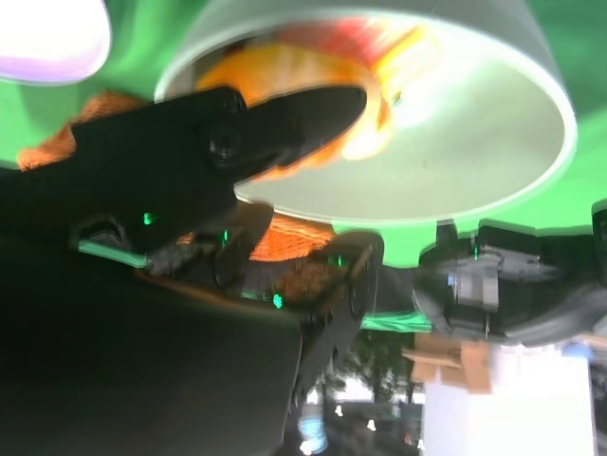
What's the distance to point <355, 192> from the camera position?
28.7 cm
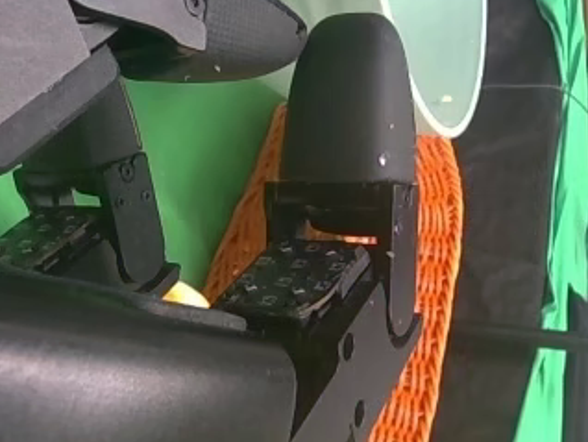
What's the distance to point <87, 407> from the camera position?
7.9 cm
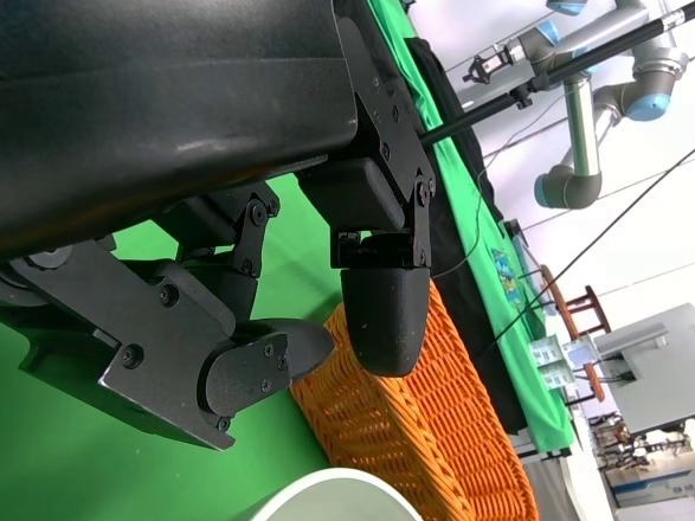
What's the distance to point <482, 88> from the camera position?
139.1 cm
